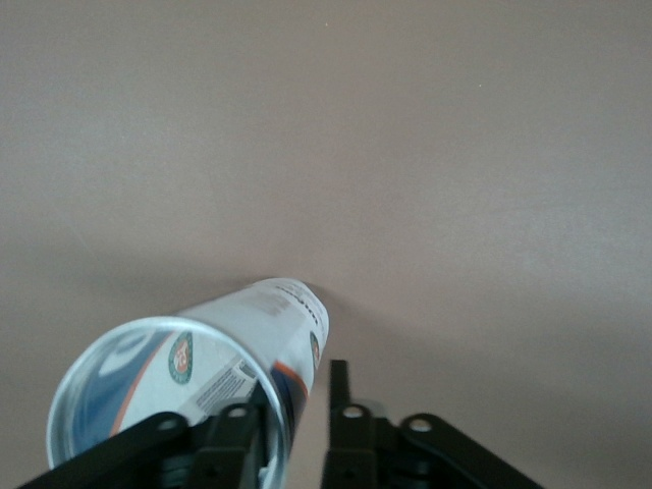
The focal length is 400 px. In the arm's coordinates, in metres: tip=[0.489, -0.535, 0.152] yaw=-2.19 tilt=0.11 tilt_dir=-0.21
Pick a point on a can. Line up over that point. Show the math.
Can: at (191, 361)
Spot straight below the gripper: (304, 398)
Offset right in the image ~ -0.063 m
Offset up in the image ~ 0.006 m
Image right, in the arm's axes = (cos(yaw), sin(yaw)) = (cos(-2.19), sin(-2.19)) = (-0.580, -0.814)
Image up, in the arm's axes = (-sin(yaw), cos(yaw)) = (0.814, -0.580)
Move = offset right * image right + offset up * image up = -0.063 * (-0.580, -0.814) + 0.006 * (0.814, -0.580) = (0.041, 0.048) m
Target = tip + move = (0.489, -0.535) + (0.041, 0.048) = (0.530, -0.487) m
Distance to move = sqrt(0.041**2 + 0.048**2) = 0.063 m
Lined up to begin with (within 0.02 m)? 0.063 >= 0.02, so no
